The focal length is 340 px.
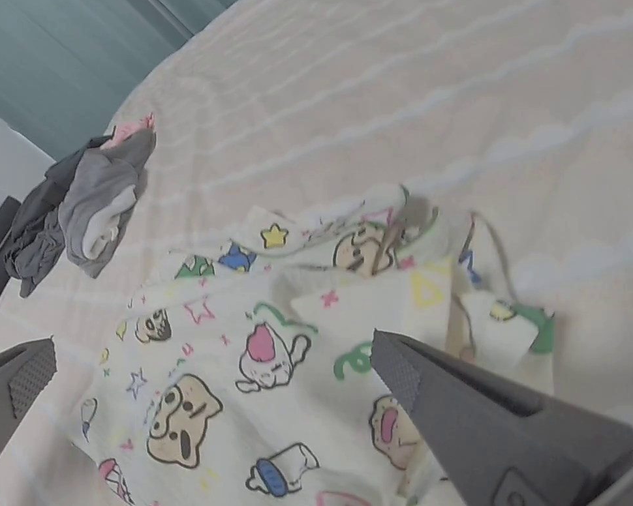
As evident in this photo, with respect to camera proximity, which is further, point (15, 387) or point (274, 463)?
point (274, 463)

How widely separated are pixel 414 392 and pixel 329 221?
0.180 m

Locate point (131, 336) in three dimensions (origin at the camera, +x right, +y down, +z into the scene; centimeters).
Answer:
(-13.7, 7.0, 23.6)

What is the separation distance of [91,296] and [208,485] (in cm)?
37.6

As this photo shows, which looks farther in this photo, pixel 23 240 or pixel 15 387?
pixel 23 240

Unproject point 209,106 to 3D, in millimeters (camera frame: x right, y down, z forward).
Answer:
(-177, -252, 527)

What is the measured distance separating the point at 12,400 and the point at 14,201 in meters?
2.570

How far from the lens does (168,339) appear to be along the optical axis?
213 millimetres

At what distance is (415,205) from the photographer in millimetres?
225

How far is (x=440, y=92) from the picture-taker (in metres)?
0.256

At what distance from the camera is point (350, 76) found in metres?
0.335

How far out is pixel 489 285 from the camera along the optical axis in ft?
0.552

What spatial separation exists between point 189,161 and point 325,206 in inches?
11.03

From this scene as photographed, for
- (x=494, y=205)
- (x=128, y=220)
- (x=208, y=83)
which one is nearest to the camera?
(x=494, y=205)

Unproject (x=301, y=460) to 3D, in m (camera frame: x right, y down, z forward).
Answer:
(-0.002, 0.090, 0.143)

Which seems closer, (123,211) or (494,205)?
(494,205)

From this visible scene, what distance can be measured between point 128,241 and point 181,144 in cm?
18.9

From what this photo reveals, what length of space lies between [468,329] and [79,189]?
570mm

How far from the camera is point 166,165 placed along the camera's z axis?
49.5 cm

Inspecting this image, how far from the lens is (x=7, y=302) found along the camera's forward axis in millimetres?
648

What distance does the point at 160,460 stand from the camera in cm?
16.0

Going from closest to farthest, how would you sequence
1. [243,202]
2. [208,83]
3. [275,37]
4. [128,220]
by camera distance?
[243,202], [128,220], [275,37], [208,83]

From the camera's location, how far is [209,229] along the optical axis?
1.098 ft
